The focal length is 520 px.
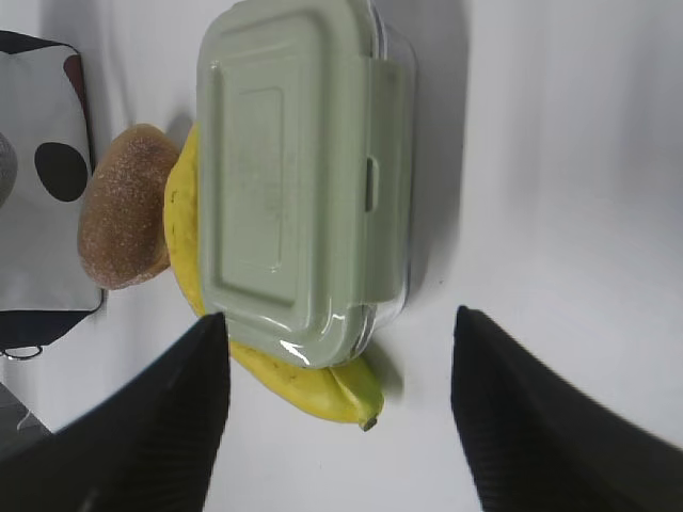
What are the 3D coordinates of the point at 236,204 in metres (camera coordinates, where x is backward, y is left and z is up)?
(-0.220, 0.045, 0.013)

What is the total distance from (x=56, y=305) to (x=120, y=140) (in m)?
0.179

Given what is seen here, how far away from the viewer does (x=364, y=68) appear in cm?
17.5

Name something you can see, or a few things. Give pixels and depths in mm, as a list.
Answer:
- lunch box [299,181]: 191 mm
- bread [128,220]: 317 mm
- banana [302,388]: 238 mm

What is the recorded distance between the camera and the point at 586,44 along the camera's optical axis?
0.177m

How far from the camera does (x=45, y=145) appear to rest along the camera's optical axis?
0.428 meters

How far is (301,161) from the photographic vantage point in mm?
189

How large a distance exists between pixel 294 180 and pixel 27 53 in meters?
0.386

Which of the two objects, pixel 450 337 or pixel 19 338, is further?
pixel 19 338

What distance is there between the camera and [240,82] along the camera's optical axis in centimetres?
21.2

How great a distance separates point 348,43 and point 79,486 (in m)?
0.152

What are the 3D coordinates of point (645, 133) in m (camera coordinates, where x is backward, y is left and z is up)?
(-0.167, -0.095, 0.032)

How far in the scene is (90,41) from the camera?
1.498ft

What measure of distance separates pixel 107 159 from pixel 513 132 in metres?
0.242

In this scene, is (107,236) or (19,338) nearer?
(107,236)

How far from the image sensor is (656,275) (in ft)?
0.547

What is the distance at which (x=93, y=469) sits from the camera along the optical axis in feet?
0.211

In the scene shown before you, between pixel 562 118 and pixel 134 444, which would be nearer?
pixel 134 444
